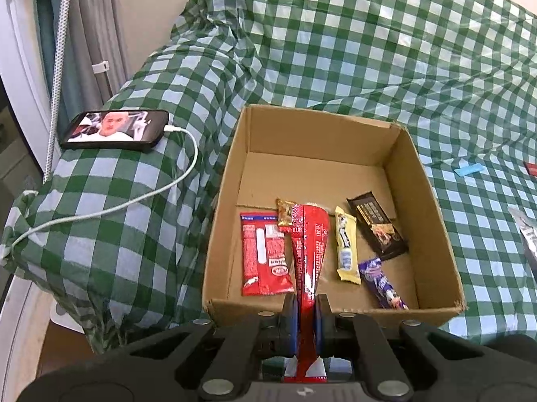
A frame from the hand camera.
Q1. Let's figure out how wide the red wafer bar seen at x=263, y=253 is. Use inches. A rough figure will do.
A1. 2 inches

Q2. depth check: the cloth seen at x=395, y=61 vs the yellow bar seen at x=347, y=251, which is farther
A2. the cloth

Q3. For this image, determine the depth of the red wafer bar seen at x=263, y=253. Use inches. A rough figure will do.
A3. 15 inches

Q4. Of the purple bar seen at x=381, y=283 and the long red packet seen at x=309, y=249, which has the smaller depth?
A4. the long red packet

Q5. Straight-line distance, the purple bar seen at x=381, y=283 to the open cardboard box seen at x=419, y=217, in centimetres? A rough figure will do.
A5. 12 centimetres

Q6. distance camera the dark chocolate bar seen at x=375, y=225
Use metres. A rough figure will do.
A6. 0.43 metres

